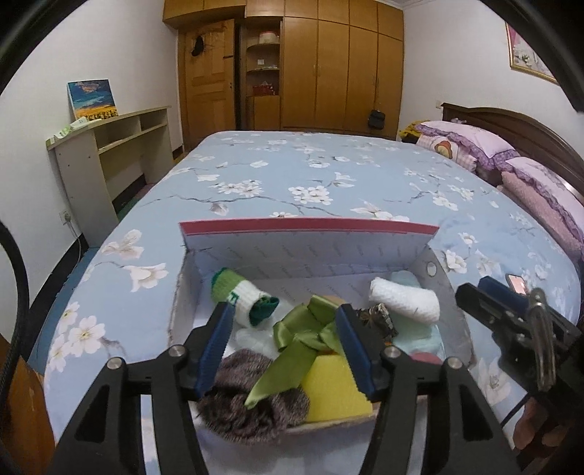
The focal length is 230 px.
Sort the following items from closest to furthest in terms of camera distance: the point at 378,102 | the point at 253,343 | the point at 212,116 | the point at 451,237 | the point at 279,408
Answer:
the point at 279,408
the point at 253,343
the point at 451,237
the point at 378,102
the point at 212,116

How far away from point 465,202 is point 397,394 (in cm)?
77.5

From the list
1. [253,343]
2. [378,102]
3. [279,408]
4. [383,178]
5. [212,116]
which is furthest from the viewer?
[212,116]

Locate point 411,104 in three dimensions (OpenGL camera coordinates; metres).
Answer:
(1.624, 1.824, -2.019)

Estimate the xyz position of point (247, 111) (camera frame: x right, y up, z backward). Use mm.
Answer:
(-484, 1908, -2631)

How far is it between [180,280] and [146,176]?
220.6 centimetres

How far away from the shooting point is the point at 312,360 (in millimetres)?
154

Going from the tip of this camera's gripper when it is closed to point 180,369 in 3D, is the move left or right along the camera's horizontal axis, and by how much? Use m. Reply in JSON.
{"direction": "left", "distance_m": 0.036}

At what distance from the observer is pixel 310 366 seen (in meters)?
0.150

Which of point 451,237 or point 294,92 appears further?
point 294,92

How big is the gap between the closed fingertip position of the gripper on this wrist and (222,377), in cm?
5.6

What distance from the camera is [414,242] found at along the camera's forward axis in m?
0.230

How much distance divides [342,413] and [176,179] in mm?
617

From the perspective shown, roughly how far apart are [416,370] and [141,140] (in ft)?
7.599

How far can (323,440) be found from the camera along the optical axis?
0.450ft

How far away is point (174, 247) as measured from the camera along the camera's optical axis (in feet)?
1.015

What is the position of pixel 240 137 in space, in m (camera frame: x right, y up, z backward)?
(-0.212, 0.566, -1.014)

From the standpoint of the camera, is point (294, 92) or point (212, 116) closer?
point (294, 92)

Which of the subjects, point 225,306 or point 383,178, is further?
point 383,178

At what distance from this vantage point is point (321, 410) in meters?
0.135

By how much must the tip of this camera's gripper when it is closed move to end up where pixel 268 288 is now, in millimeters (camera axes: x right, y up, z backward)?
(-15, -9, -121)

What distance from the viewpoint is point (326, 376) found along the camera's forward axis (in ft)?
0.483

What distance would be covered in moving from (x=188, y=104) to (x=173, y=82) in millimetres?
447

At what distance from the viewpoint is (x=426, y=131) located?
116.8 centimetres

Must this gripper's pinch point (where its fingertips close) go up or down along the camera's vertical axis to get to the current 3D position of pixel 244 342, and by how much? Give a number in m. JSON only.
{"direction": "down", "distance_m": 0.042}

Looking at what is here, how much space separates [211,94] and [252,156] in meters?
2.637

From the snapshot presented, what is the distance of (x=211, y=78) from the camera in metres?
2.246
